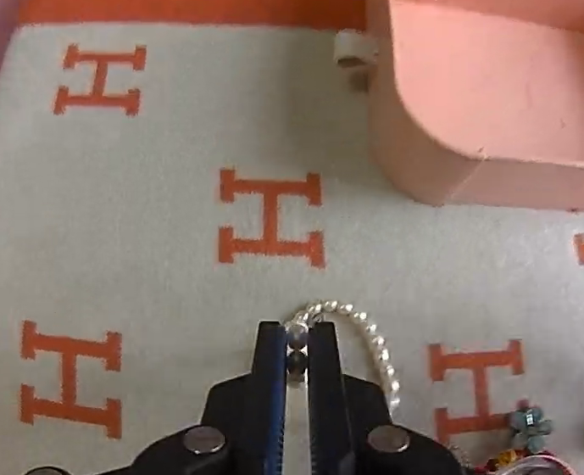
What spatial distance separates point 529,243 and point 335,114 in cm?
11.2

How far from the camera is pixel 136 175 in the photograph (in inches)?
8.92

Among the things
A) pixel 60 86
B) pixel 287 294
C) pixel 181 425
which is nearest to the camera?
pixel 181 425

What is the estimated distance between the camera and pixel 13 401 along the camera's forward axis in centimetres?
18.9

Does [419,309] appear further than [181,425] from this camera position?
Yes

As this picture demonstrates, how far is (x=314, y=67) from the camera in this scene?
0.832 ft

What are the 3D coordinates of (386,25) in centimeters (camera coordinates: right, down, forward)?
(4.2, -9.3, 21.5)

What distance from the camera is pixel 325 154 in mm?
237

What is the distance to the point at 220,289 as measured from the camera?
0.698ft

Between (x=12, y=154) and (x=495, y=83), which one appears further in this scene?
(x=495, y=83)

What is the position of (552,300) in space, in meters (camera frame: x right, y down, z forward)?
(0.121, 0.031, 0.221)

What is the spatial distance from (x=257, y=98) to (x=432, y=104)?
0.09m

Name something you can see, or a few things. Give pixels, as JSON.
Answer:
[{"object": "pearl necklace", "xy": [380, 349]}]

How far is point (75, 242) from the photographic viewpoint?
21.4 cm

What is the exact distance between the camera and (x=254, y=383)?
0.10m

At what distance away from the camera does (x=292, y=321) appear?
0.21m

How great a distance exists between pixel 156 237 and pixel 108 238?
0.02 metres

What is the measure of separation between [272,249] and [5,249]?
0.12m
